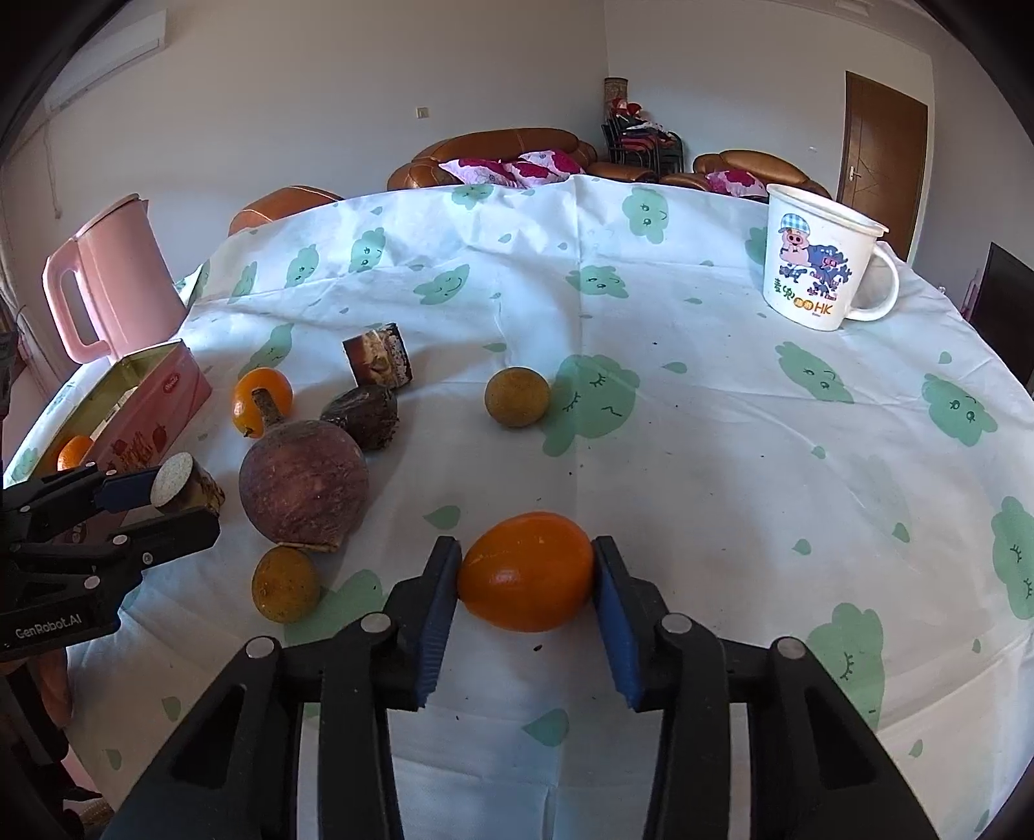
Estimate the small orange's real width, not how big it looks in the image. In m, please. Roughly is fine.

roughly 0.04 metres

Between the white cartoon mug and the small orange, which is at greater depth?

the white cartoon mug

